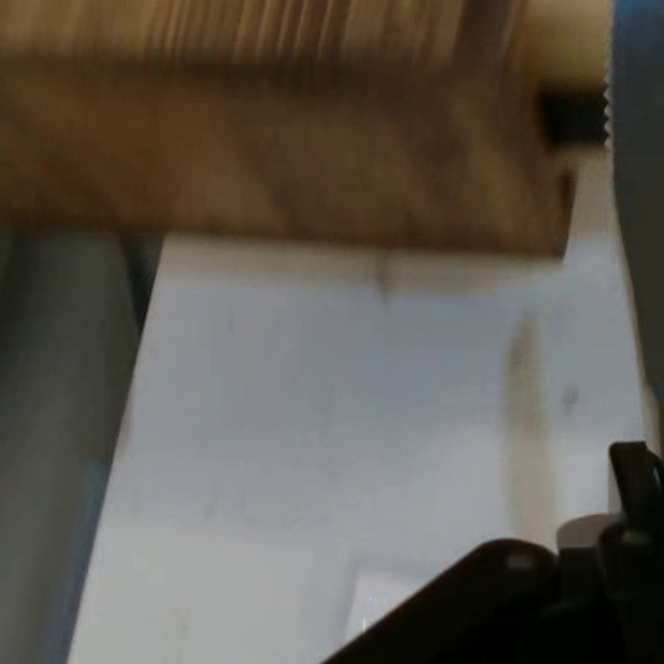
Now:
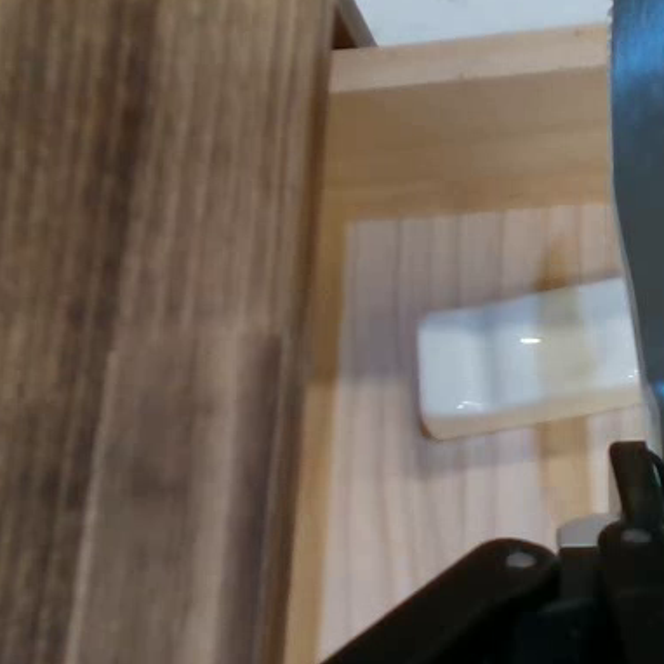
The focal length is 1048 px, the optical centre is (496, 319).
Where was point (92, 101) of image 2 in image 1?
out of view
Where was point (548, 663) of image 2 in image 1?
moved
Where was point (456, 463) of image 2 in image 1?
out of view
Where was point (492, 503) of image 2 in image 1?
out of view
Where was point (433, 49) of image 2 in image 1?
out of view
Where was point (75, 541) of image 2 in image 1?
out of view
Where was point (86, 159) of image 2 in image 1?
out of view
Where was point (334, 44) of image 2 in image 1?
out of view
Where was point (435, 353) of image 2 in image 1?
out of view
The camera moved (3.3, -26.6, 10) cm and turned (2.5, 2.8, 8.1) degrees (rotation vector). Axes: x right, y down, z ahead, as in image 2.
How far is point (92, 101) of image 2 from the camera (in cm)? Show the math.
Match in image 1: out of view, so can't triangulate
Estimated depth ≈ 31.0 cm
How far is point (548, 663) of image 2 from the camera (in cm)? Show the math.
Match in image 1: it moved, so can't triangulate
Estimated depth ≈ 13.1 cm
